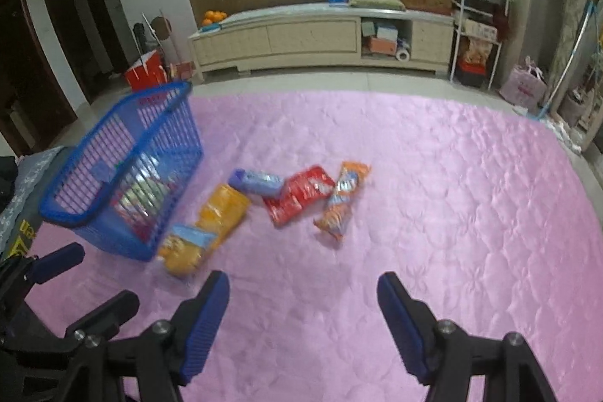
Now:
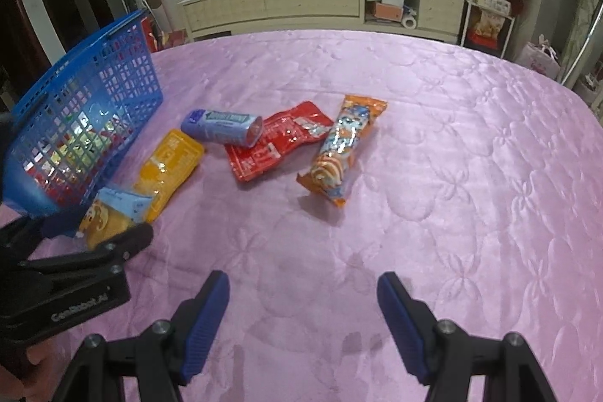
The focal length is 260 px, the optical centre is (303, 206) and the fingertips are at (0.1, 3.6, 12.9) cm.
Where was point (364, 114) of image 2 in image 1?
[355, 178]
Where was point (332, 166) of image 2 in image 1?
[335, 215]
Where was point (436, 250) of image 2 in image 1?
[399, 265]
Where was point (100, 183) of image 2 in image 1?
[166, 221]
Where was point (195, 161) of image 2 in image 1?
[243, 209]
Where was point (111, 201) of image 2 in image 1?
[185, 236]
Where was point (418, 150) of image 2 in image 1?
[392, 198]
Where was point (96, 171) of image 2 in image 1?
[162, 211]
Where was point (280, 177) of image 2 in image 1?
[302, 221]
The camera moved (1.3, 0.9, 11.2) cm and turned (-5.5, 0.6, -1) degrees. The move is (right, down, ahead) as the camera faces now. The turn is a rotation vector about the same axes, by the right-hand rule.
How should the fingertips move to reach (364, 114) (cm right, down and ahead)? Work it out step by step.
In image 1: (355, 178)
Lens distortion: too large to triangulate
Estimated depth ≈ 18.7 cm
Right of the camera ≈ 4.7 cm
Down from the camera ≈ -7.1 cm
From the fingertips = (right, down, depth) - fingertips = (4.7, -7.1, 18.7) - (0.1, 3.6, 12.9) = (4.6, -10.7, 5.8) cm
Would the fingertips close on that exact spot? no
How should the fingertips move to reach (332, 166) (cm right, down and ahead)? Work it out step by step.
In image 1: (335, 215)
Lens distortion: small
With the camera's turn undone = (335, 215) rotated by (5.5, -0.6, 1) degrees = (332, 191)
Shift in y = 191 - 166 = 25 px
Pixels from centre = 191 - 206 = -15 px
Depth = (focal length * move down - pixels from centre * move ahead) / shift = (260 * 0.9 - (-15) * 11.2) / 25 = (234 - (-168)) / 25 = 402 / 25 = 16.1 cm
Right of the camera = (x - centre x) * depth / focal length = (332 - 303) * 16.1 / 260 = 1.8 cm
Down from the camera = (y - centre y) * depth / focal length = (166 - 206) * 16.1 / 260 = -2.5 cm
From the fingertips = (right, down, depth) - fingertips = (1.8, -2.5, 16.1) - (0.1, 3.6, 12.9) = (1.7, -6.1, 3.2) cm
Would the fingertips close on that exact spot? no
